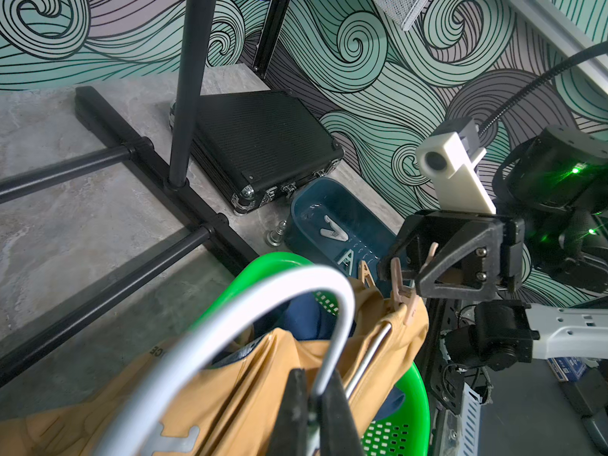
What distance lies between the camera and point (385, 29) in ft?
1.880

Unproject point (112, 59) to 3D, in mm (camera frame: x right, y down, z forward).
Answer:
(-341, -281, 469)

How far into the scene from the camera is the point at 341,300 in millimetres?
76

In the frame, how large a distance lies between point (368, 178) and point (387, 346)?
0.609m

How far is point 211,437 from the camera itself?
0.525ft

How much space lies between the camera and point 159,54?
0.527 meters

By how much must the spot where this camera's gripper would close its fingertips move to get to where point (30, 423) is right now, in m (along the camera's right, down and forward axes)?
(-0.171, 0.061, 0.064)

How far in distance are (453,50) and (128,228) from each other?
0.668 m

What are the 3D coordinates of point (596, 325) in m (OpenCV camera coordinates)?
(0.391, 0.121, 0.328)

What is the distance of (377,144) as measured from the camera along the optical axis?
695 mm

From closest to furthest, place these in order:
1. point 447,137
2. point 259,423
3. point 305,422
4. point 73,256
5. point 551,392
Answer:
point 305,422 → point 259,423 → point 447,137 → point 73,256 → point 551,392

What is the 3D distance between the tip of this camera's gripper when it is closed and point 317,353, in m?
0.135

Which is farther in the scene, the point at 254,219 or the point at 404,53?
the point at 404,53

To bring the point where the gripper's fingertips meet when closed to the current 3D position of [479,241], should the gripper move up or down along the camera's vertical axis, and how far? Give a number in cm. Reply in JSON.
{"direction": "up", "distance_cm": 4.2}

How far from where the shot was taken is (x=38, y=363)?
249 mm

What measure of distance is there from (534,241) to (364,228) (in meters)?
0.281

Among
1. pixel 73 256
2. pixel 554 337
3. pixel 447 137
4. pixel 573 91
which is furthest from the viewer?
pixel 573 91

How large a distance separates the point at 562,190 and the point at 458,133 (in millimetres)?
120

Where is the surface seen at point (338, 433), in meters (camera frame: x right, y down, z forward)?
(0.009, 0.048, 0.063)

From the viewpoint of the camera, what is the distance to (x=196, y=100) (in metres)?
0.279

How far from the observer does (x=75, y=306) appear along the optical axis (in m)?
0.285

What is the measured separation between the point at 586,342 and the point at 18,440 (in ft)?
1.876

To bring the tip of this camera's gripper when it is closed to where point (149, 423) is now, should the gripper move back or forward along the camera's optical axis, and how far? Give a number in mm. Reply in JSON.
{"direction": "back", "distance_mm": 50}

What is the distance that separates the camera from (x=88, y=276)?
30.4 cm

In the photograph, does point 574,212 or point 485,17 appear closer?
point 574,212

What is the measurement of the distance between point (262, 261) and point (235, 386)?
14.3 centimetres

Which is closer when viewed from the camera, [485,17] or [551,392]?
[485,17]
